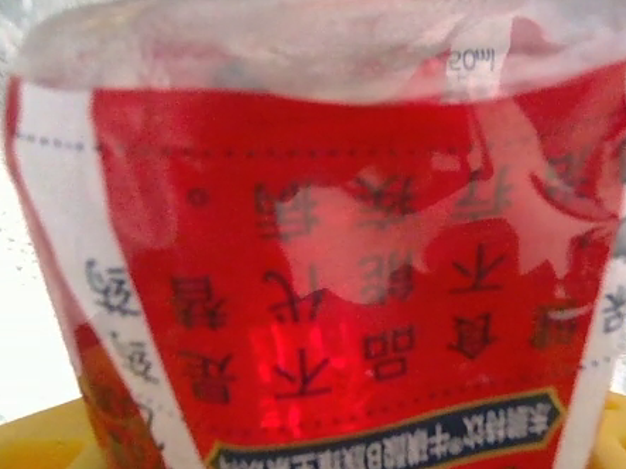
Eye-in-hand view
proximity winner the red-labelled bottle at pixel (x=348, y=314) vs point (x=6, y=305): red-labelled bottle at pixel (x=348, y=314)
